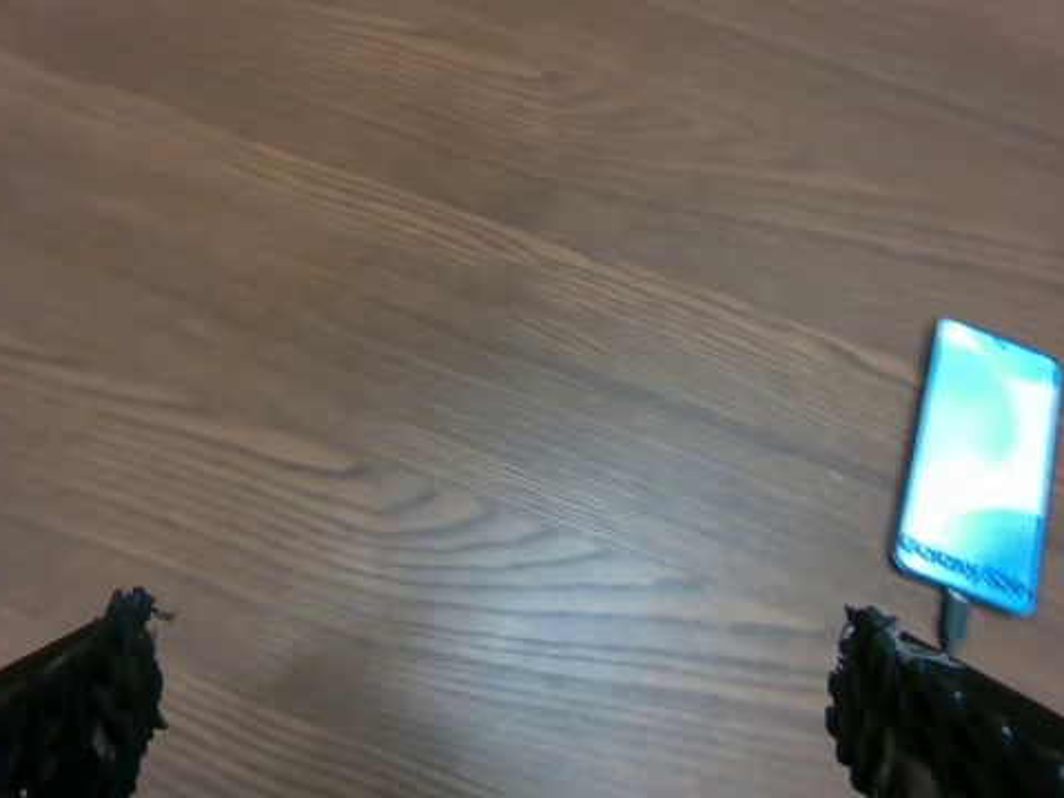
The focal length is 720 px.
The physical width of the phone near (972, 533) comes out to 78 mm.
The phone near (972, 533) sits 380 mm from the camera.
